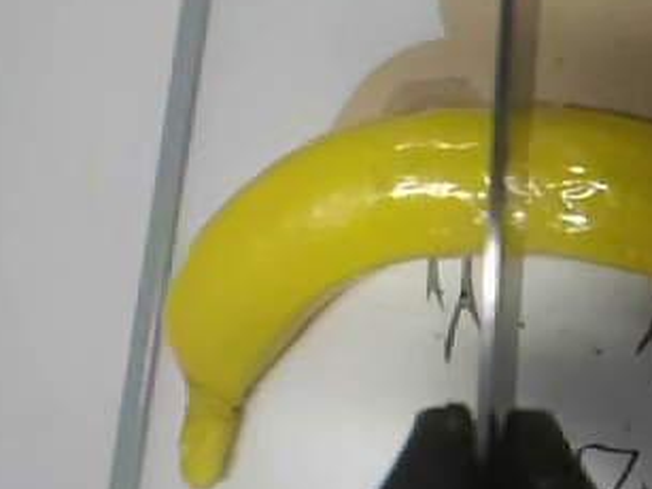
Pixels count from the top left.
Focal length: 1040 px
If I'm looking through this camera, how far away is the spot at column 145, row 407 (cm)? Number only. 27.5
Which one's nearer, the spot at column 198, row 390 or the spot at column 459, row 211? spot at column 459, row 211
Tell me if the spot at column 419, row 311 is nearer to the camera than 12 cm. (yes/no) no
How far does the camera sit from the spot at column 623, row 281 (cm)? Number only. 24.0
What's the z-distance of the spot at column 536, row 458 from the camera (cm)? Number only. 10.3
Compute the depth of the spot at column 241, row 483 in camera coordinates. Measure in cm. Number only. 26.9
